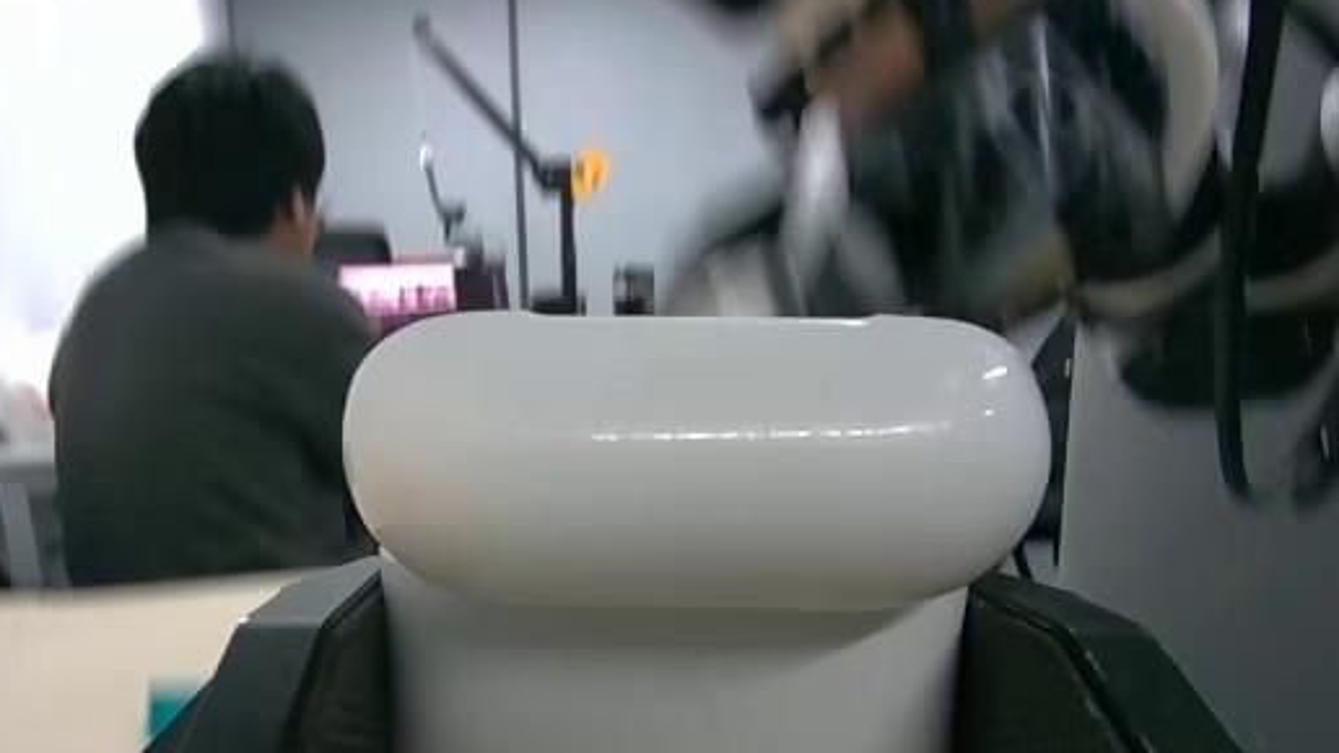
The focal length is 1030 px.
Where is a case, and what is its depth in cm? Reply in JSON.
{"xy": [686, 588], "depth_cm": 7.9}
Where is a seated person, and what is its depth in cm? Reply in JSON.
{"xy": [214, 393], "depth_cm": 90.6}
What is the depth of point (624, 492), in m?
0.07
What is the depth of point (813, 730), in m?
0.09
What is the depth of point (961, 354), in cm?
8.1
